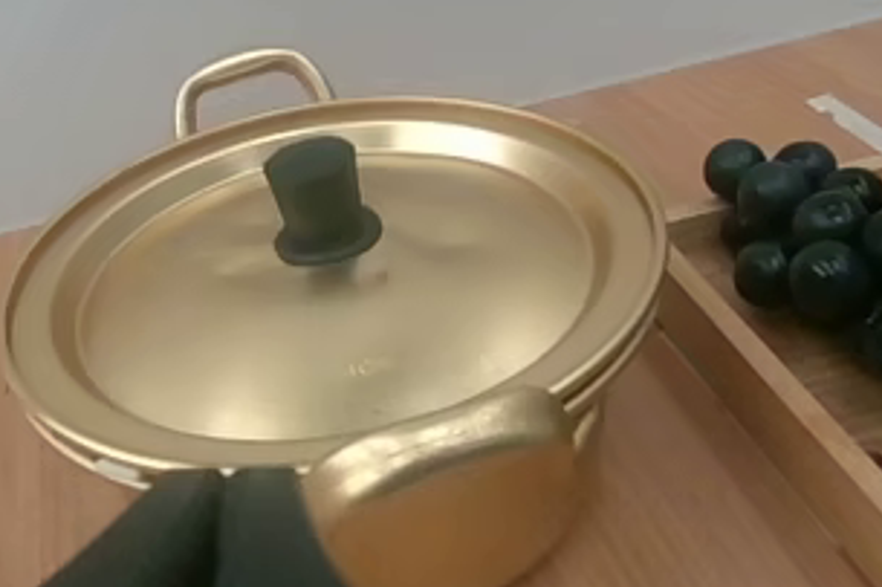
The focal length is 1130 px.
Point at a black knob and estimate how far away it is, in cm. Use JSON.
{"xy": [313, 174], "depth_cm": 27.2}
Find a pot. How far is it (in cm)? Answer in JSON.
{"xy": [383, 296], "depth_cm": 26.7}
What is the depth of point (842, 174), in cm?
33.8
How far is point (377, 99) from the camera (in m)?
0.356
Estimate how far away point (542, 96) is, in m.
0.517
